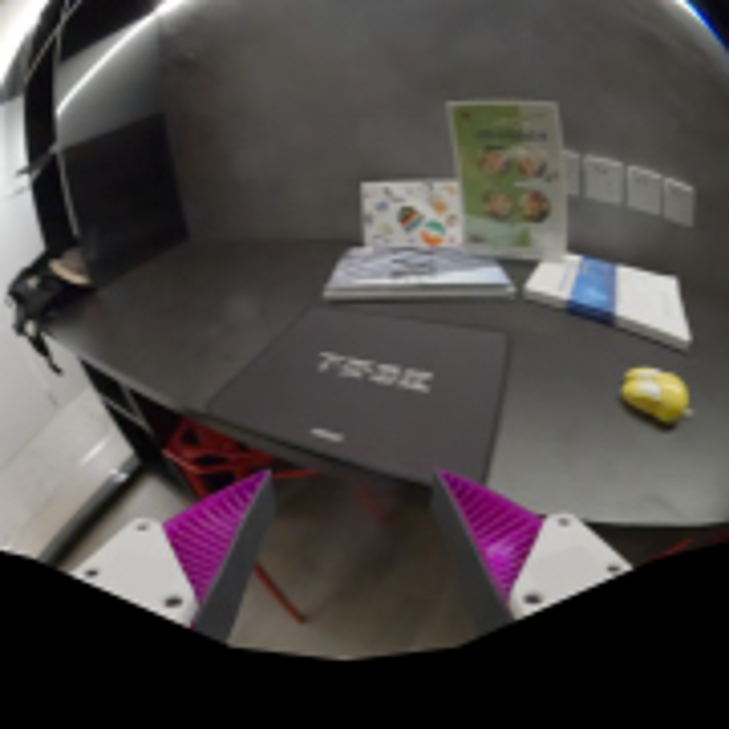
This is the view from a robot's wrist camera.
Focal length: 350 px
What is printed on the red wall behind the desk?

The wall is grey, and looks plain.

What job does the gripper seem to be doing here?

It seems to be about to handle or tidy items on a desk, though nothing is held yet.

Tell me the distance from the camera to the spot at pixel [103, 180]. Report lengths in centimeters. Use a full sentence.

The scene depth at the spot at pixel [103, 180] is 68.9 cm.

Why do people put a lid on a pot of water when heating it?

To make it boil faster.

Determine whether the picture card at pixel [411, 220] is positioned at a distance of less than 100 cm from the camera.

Yes

Is the flat booklet at pixel [419, 277] or is the dark mouse mat at pixel [370, 390] the farther one from the camera? Use a full sentence.

Out of the flat booklet at pixel [419, 277] and the dark mouse mat at pixel [370, 390], the one further from the camera is the flat booklet.

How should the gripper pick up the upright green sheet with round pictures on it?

Pinch it gently by an edge and lift it slowly so it doesn't bend or knock over the card beside it.

